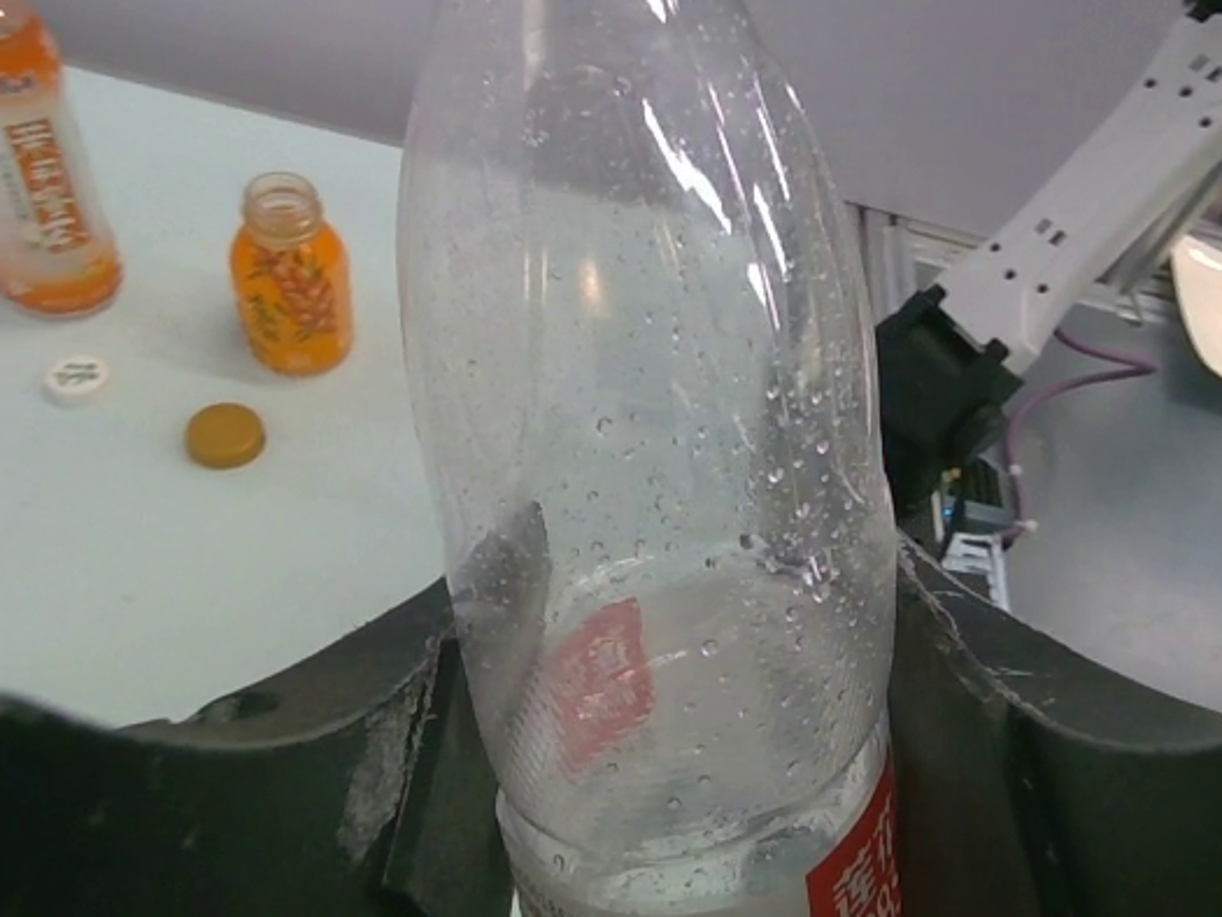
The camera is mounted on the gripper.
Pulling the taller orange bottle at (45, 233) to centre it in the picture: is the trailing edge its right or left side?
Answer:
left
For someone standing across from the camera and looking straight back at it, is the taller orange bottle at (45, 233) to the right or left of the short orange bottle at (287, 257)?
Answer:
right
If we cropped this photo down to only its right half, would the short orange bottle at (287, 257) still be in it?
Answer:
no
